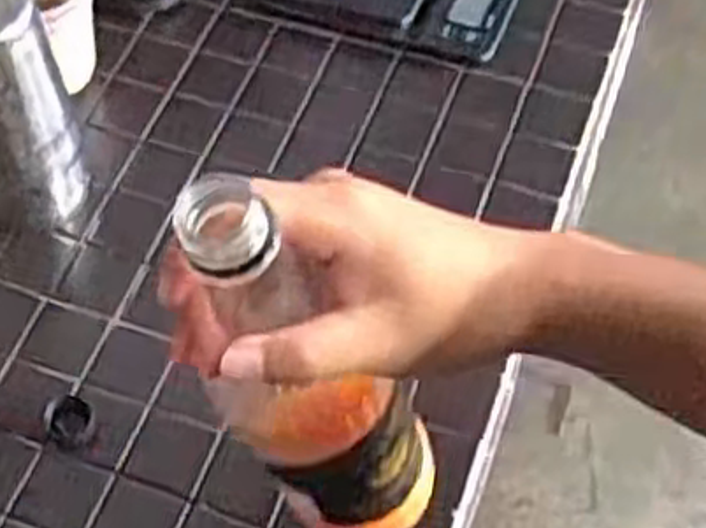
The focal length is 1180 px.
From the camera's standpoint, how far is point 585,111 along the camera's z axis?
0.931m

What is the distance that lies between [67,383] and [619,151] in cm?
138.2

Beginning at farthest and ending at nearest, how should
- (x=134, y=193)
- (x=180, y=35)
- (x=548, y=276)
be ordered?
(x=180, y=35)
(x=134, y=193)
(x=548, y=276)

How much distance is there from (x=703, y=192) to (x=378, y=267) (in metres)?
1.674

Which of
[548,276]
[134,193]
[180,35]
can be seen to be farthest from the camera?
[180,35]

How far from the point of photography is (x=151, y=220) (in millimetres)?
867

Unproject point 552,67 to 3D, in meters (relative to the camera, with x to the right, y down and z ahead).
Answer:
(0.153, -0.154, 0.949)

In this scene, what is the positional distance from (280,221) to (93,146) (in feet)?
1.704

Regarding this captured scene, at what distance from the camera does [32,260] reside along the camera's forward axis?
0.842m

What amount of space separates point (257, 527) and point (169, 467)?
67mm

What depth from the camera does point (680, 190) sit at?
1972 mm

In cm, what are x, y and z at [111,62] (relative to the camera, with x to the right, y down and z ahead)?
(-19.1, -16.0, 91.7)

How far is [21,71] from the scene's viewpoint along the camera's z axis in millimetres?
735

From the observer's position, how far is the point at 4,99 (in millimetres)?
715

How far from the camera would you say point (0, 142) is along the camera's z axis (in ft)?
2.501

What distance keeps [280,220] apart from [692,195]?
5.510 ft

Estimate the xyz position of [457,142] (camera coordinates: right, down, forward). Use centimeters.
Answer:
(7.7, -9.1, 90.0)

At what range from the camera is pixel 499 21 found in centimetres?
95.9

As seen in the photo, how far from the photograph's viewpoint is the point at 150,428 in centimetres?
73.6

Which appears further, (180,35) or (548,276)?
(180,35)

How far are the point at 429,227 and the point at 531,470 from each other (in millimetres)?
1270

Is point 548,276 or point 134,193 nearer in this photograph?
point 548,276
